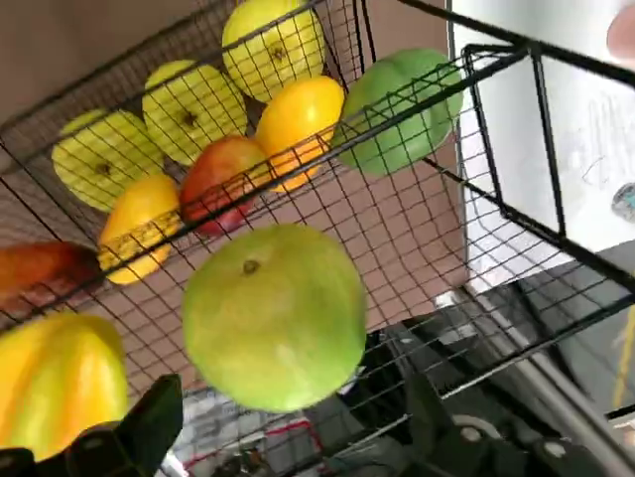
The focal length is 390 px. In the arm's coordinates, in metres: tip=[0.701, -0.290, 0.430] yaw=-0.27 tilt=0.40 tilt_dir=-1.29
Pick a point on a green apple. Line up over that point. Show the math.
Green apple: pixel (196, 108)
Going straight down, the gripper lands at: (291, 349)
Offset right in the picture ≈ -0.050 m
Offset up in the picture ≈ 0.067 m
Picture right, in the arm's axes = (cos(yaw), sin(yaw)) = (cos(-0.27), sin(-0.27)) = (0.964, -0.267)
Picture up, in the arm's axes = (-sin(yaw), cos(yaw)) = (0.267, 0.964)
Move = offset right × picture right + offset up × picture up = -0.050 × (0.964, -0.267) + 0.067 × (0.267, 0.964) = (-0.030, 0.078) m
Goal = tip + move = (0.701, -0.290) + (-0.030, 0.078) = (0.671, -0.212) m
Distance to move = √((-0.030)² + 0.078²) = 0.084 m
Already lined up (within 0.02 m)? 0.084 ≥ 0.02, so no
